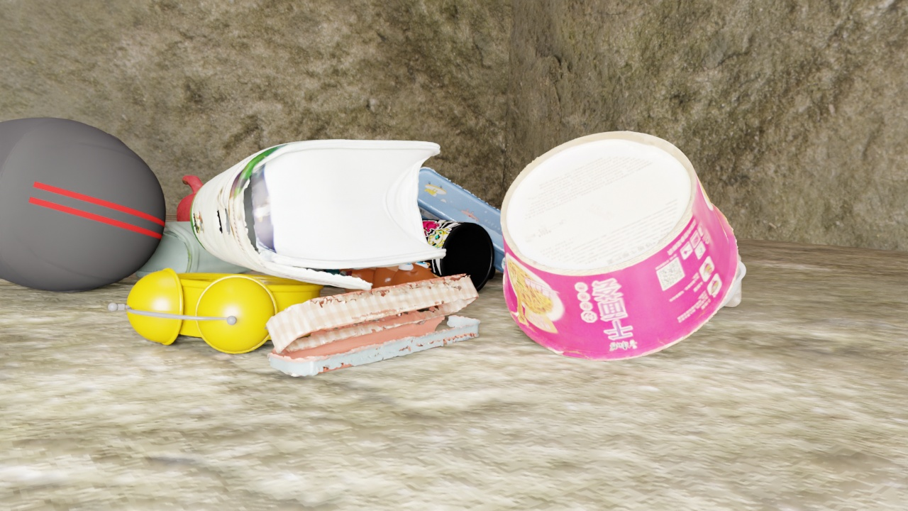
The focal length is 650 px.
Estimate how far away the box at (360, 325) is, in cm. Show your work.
Endpoints: (271, 341), (478, 295)
Real size ~ 14.9 cm
Size in pixels = sqrt((478 - 271)**2 + (341 - 295)**2) = 212 px
Depth = focal length * real size / size in pixels = 650 * 14.9 / 212 = 45.7 cm
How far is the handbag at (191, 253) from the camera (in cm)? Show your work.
Endpoints: (136, 274), (250, 270)
Real size ~ 13.8 cm
Size in pixels = sqrt((250 - 136)**2 + (274 - 270)**2) = 114 px
Depth = focal length * real size / size in pixels = 650 * 13.8 / 114 = 78.7 cm
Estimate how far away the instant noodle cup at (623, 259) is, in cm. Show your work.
Endpoints: (504, 270), (746, 270)
Real size ~ 17.8 cm
Size in pixels = 746 - 504 = 242 px
Depth = focal length * real size / size in pixels = 650 * 17.8 / 242 = 47.8 cm
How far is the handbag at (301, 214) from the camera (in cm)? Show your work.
Endpoints: (190, 216), (421, 216)
Real size ~ 16.7 cm
Size in pixels = 421 - 190 = 231 px
Depth = focal length * real size / size in pixels = 650 * 16.7 / 231 = 47.0 cm
